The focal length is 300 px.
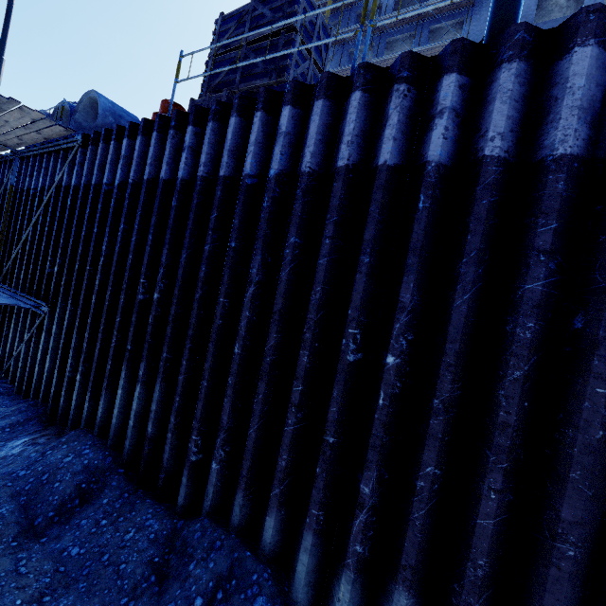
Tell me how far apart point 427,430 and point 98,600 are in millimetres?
4054

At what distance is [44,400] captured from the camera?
22.7 feet

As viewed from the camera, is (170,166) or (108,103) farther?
(108,103)

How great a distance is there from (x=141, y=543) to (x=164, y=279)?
12.1 ft

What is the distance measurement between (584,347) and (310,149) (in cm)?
340

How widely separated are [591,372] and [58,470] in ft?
22.8

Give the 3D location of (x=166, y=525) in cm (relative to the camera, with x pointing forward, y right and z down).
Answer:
(415, -188, 304)

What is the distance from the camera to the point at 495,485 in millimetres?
2500

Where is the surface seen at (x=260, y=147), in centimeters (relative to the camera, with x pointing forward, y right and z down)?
(429, -60, -220)

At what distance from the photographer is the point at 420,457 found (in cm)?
282

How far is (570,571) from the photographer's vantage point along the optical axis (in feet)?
7.32

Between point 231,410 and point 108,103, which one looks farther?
point 108,103

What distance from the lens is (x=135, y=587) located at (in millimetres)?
3457

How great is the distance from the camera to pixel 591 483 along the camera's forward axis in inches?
87.8

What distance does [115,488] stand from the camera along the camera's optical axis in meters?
4.72

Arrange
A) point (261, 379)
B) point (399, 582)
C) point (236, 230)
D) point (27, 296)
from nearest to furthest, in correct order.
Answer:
point (399, 582), point (261, 379), point (236, 230), point (27, 296)

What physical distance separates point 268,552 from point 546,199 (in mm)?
4595

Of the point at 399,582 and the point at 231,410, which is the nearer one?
the point at 399,582

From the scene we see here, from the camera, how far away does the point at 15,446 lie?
559 cm

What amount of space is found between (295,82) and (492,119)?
8.31 ft

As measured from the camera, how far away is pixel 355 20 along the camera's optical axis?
31.8 metres

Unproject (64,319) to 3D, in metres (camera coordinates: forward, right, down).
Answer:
(6.91, -5.43, 0.38)

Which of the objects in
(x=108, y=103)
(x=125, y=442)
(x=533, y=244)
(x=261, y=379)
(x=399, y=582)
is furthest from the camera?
(x=108, y=103)
